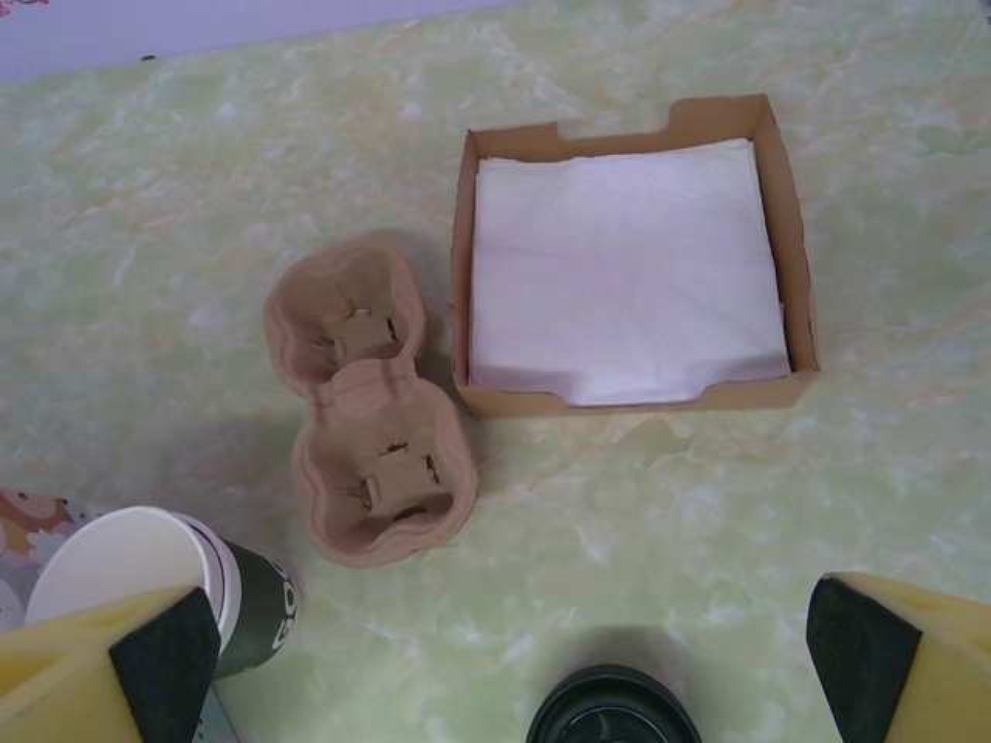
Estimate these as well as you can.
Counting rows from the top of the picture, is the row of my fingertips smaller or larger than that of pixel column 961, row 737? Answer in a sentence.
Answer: The row number is smaller for the fingertips.
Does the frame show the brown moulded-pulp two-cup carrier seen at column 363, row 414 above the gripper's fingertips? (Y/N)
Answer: Y.
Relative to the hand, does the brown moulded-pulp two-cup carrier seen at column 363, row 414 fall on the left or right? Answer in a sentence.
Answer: To line up with the brown moulded-pulp two-cup carrier seen at column 363, row 414, the gripper must shift left.
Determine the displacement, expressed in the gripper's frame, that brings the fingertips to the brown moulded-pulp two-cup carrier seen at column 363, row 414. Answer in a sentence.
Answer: The hand-frame displacement from the fingertips to the brown moulded-pulp two-cup carrier seen at column 363, row 414 is 86 mm left, 105 mm down and 255 mm forward.
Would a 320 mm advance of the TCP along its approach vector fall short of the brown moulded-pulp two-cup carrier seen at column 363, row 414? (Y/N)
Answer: N
